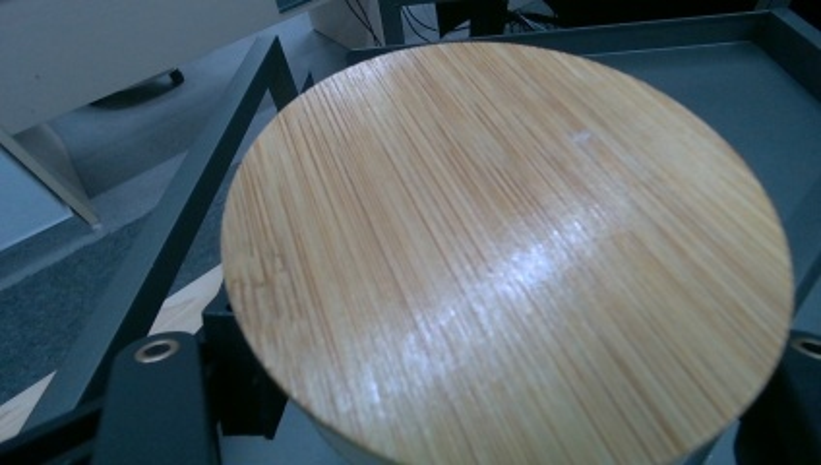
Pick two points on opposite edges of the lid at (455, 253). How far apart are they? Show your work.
True size ≈ 9.2 cm
Edge pixels: (223, 253), (789, 253)
Size in the image = 789 − 223 = 566 px
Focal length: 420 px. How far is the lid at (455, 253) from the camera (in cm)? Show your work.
Distance from the camera = focal length × true size ÷ size in the image = 420 × 9.2 ÷ 566 = 6.8 cm
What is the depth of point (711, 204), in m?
0.072
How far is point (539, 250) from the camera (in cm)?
7.0
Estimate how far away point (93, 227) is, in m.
1.367
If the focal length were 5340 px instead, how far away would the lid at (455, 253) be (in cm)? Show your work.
Distance from the camera = focal length × true size ÷ size in the image = 5340 × 9.2 ÷ 566 = 86.8 cm
